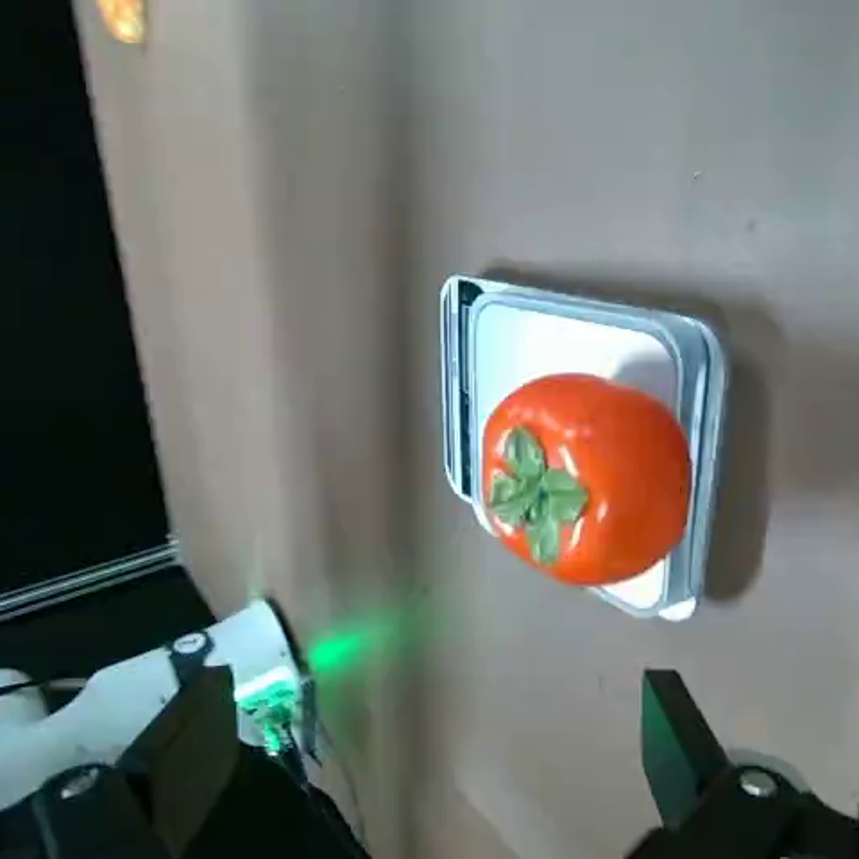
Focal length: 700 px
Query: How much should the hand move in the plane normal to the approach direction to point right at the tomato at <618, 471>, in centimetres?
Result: Right: 5.5 centimetres, up: 3.1 centimetres.
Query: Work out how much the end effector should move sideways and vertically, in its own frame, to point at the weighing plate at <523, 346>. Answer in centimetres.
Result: Right: 2.8 centimetres, up: 7.5 centimetres.
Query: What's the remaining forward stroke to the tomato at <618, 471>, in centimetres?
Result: 8.9 centimetres.
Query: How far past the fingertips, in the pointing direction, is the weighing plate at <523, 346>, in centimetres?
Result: 20.1 centimetres.
